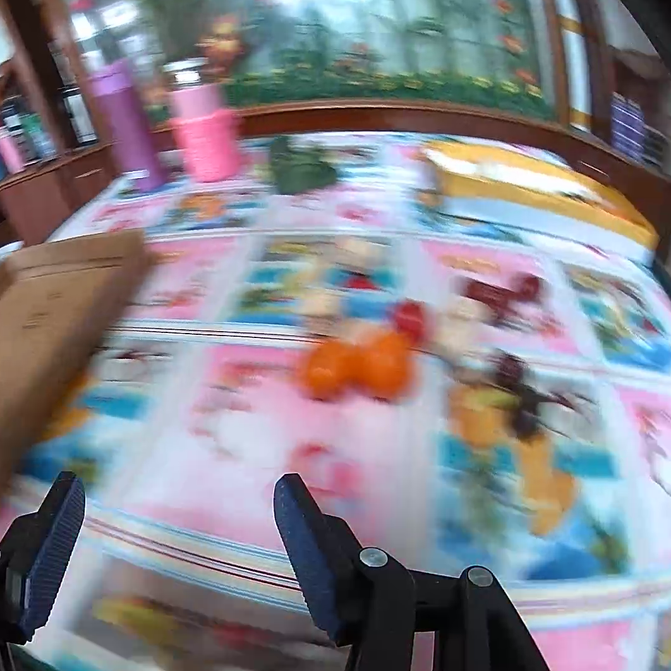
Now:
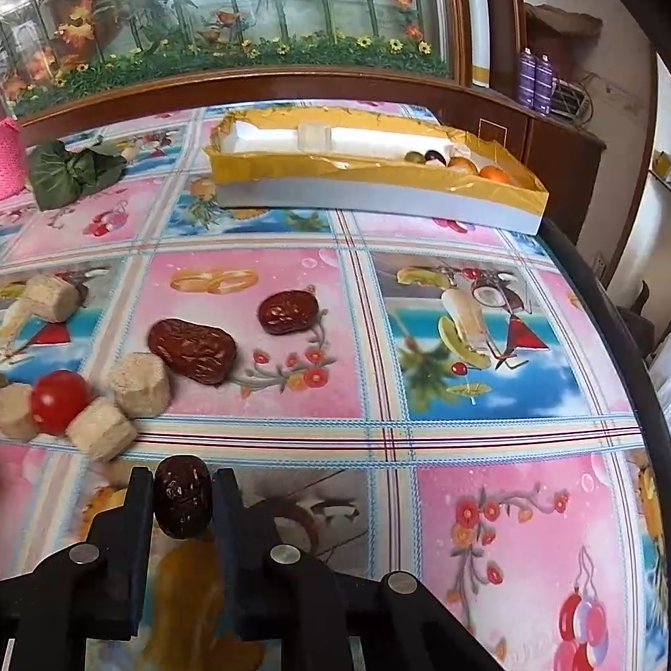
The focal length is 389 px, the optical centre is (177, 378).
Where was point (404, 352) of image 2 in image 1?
[593, 324]
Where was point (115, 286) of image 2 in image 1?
[403, 257]
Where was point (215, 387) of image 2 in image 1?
[502, 329]
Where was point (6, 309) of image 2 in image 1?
[292, 261]
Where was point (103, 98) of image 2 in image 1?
[250, 112]
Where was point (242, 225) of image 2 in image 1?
[469, 230]
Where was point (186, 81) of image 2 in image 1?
[328, 105]
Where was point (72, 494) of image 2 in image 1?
[435, 389]
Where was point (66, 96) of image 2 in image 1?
hidden
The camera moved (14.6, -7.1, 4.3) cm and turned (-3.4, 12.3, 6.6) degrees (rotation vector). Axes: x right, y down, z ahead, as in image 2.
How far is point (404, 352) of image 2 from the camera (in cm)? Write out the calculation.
In image 1: (593, 324)
Lens distortion: too large to triangulate
Depth by eye ≈ 17.1 cm
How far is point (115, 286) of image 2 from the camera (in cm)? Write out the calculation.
In image 1: (403, 257)
Lens distortion: too large to triangulate
Depth by eye ≈ 24.7 cm
